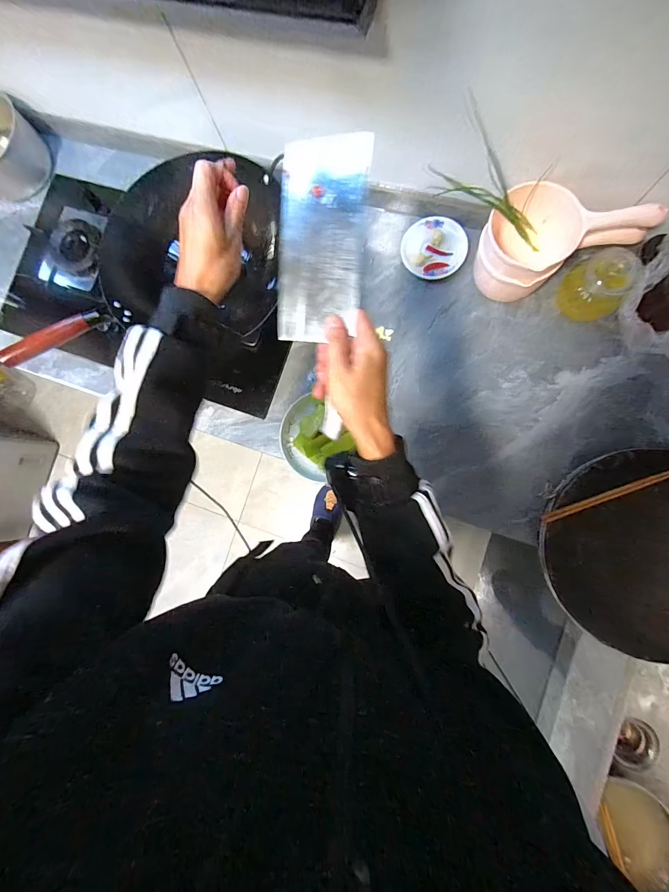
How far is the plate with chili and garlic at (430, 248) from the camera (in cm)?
71.5
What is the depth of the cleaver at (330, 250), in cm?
36.9
